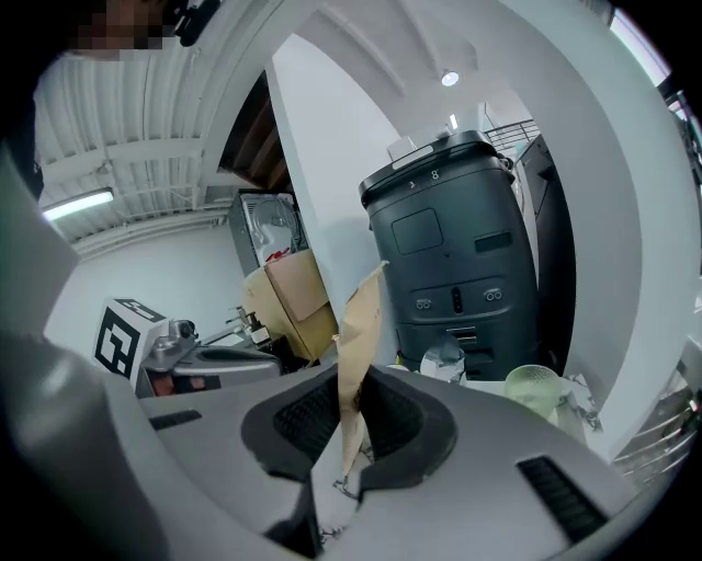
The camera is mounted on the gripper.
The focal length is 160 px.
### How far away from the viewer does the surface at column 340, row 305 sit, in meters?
About 0.708 m

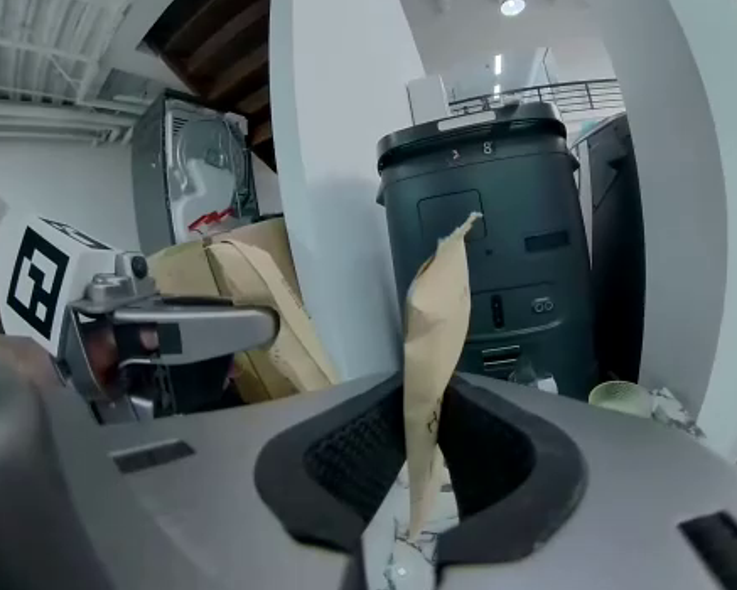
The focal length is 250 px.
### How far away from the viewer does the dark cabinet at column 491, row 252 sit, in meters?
About 0.544 m

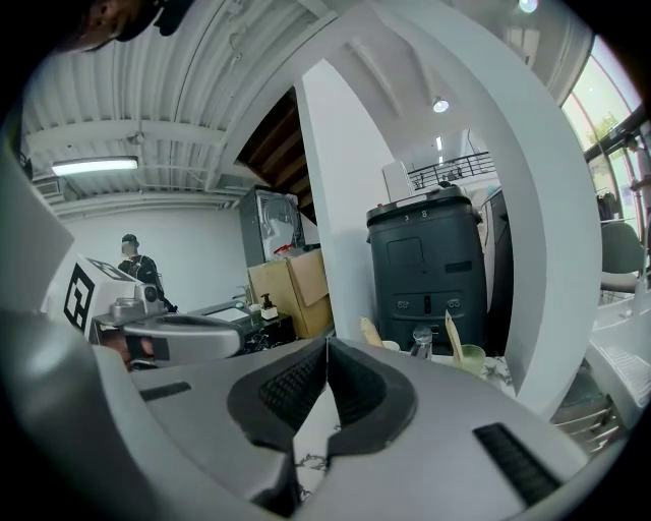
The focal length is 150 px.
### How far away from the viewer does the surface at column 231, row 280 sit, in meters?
About 2.810 m

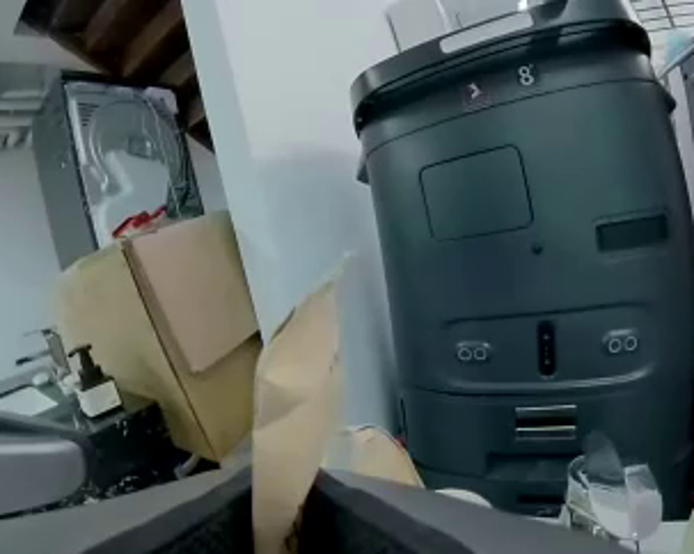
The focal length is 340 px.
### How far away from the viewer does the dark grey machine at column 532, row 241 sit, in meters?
About 0.497 m

